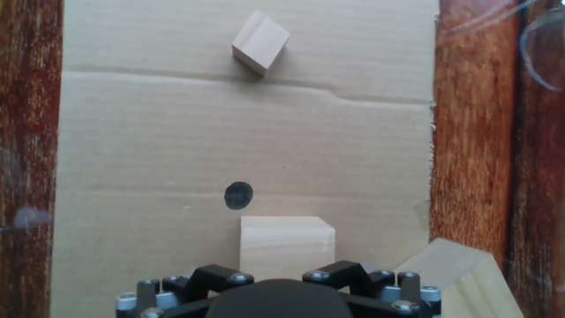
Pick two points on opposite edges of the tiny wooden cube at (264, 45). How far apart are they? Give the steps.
Real size ≈ 3.0 cm
Endpoints: (241, 30), (278, 55)
Size in pixels = √((278 - 241)² + (55 - 30)²) = 45 px
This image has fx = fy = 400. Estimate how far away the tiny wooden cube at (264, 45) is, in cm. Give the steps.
Depth = focal length · real size / size in pixels = 400 · 3.0 / 45 = 26.7 cm
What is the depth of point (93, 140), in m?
0.297
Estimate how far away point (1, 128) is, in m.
0.293
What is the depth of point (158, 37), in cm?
30.1
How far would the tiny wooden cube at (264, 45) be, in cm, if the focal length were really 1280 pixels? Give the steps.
Depth = focal length · real size / size in pixels = 1280 · 3.0 / 45 = 85.3 cm
